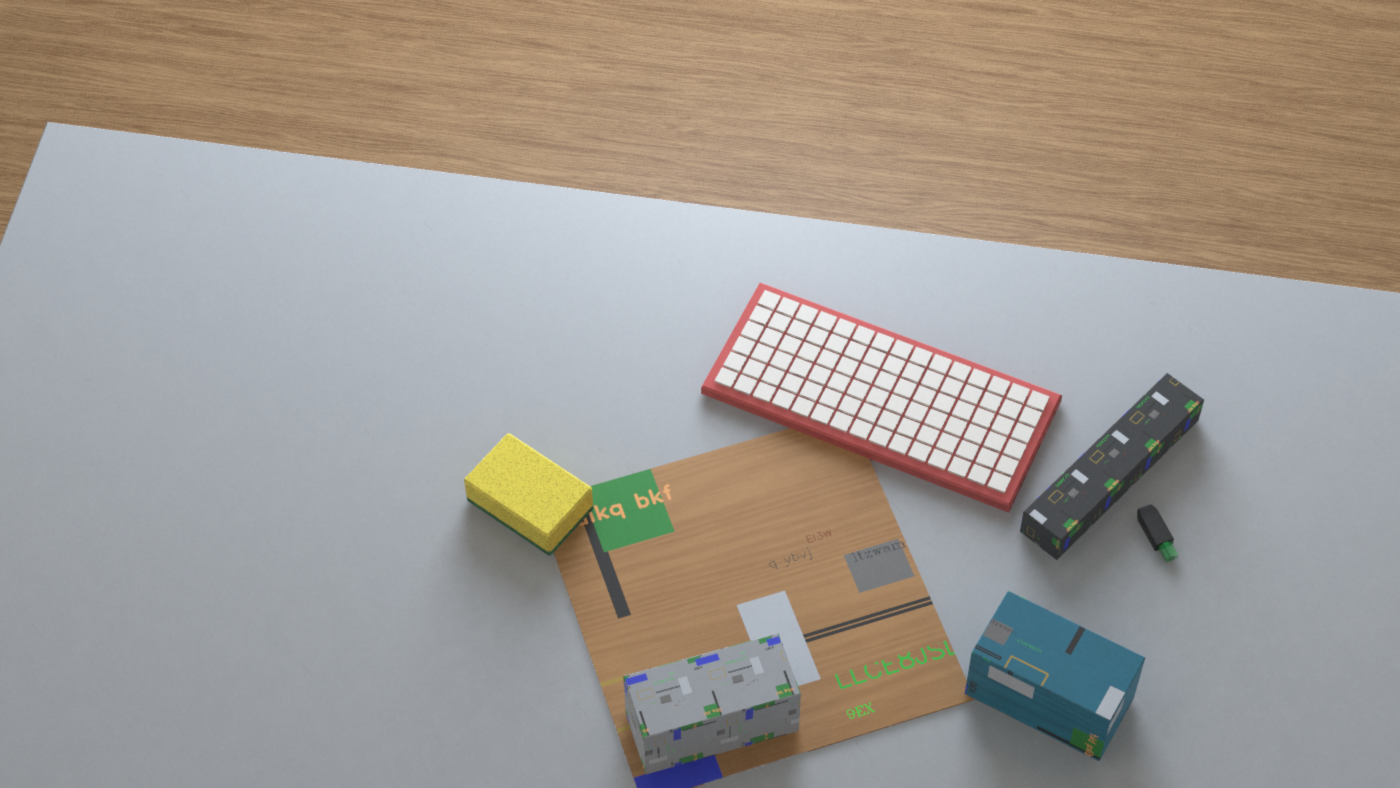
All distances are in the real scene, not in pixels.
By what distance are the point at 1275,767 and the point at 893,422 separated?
0.452m

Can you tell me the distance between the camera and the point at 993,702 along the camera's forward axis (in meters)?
2.219

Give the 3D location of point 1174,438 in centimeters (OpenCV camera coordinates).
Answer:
(42.5, 4.0, 236.1)

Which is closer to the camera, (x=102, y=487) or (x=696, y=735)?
(x=696, y=735)

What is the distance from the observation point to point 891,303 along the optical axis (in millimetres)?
2462

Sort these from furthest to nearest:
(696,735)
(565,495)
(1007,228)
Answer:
(1007,228) > (565,495) > (696,735)

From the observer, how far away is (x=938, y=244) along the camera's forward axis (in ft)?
8.201

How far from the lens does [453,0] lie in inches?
150.19

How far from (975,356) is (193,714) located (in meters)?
0.773

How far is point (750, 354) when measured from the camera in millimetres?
2415

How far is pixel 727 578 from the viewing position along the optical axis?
2.299 metres

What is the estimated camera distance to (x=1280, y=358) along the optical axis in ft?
7.957

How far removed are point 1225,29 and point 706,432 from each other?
1672 millimetres

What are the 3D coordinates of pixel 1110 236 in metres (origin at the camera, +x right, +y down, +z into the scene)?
(0.556, -0.213, 3.573)

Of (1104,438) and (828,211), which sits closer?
(1104,438)

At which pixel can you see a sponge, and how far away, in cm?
[529, 494], 230.7 cm

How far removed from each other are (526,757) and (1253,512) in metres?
0.678

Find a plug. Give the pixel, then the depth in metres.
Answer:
[1157,532], 2.310 metres

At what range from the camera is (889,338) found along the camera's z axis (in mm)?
2420
